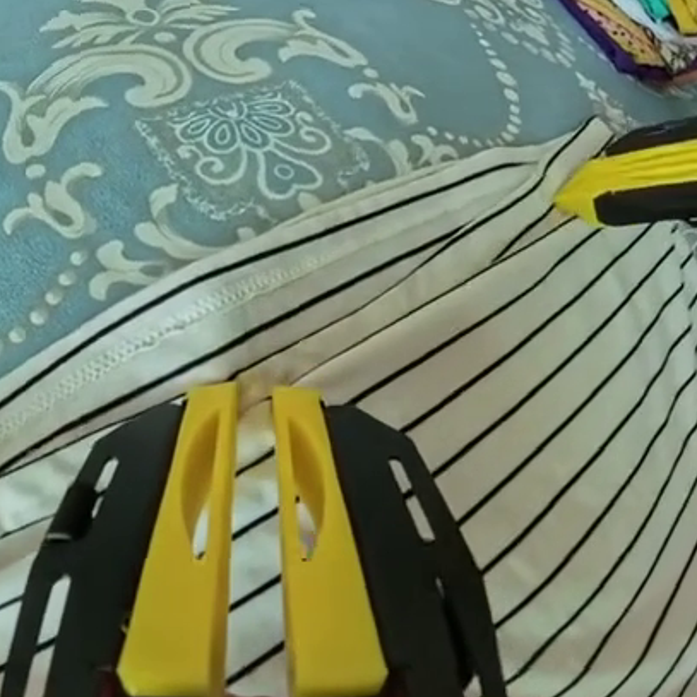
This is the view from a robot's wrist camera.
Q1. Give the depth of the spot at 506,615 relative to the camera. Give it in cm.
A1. 25.5 centimeters.

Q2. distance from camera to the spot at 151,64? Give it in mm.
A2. 338 millimeters.

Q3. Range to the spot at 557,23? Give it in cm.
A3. 66.3 centimeters.

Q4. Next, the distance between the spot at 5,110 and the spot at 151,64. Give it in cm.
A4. 12.3 centimeters.

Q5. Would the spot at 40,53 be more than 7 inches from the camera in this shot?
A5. Yes.

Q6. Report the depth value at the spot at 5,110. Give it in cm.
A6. 28.0 centimeters.

